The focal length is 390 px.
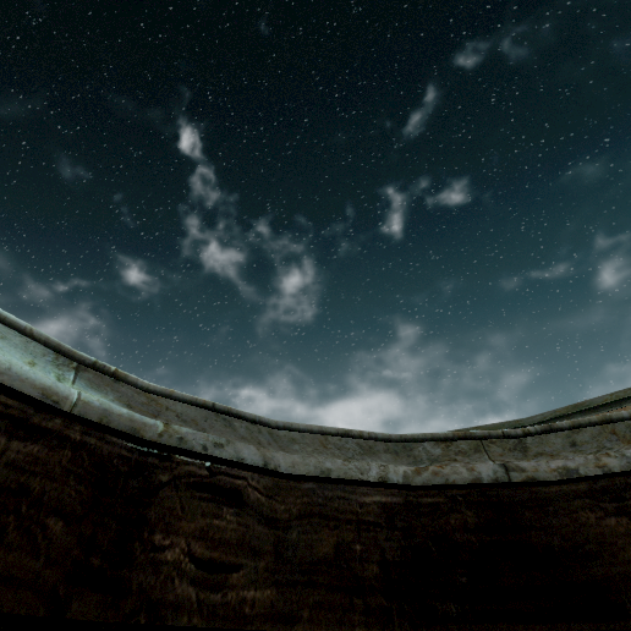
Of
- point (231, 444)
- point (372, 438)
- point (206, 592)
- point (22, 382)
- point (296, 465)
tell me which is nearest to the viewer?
point (22, 382)

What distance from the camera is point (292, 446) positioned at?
4.63 ft

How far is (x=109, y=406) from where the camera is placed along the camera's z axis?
1.00 meters

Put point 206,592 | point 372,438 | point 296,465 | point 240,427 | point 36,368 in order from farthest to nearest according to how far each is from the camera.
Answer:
point 372,438, point 240,427, point 296,465, point 36,368, point 206,592

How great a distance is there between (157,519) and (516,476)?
118 cm

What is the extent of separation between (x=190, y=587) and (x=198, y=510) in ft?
0.60

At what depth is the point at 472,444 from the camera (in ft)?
5.18

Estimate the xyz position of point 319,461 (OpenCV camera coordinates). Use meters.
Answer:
(0.01, 0.50, 1.30)

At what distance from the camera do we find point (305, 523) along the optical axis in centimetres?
118

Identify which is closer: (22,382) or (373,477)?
(22,382)

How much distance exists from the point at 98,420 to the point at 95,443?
0.21 ft

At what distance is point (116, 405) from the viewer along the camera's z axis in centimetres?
111

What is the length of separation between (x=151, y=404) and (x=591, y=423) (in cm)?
162

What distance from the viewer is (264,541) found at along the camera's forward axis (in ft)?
3.60

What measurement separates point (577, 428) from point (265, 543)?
4.13ft

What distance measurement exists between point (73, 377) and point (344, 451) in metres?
0.96

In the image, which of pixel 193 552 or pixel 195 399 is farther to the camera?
pixel 195 399

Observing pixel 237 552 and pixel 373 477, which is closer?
pixel 237 552

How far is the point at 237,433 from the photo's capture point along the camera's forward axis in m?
1.33

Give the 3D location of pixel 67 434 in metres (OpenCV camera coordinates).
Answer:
(-0.62, 0.30, 0.91)

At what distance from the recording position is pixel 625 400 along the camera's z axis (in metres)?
4.01

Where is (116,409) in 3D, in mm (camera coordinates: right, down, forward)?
(-547, 263, 1015)

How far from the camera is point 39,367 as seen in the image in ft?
3.28
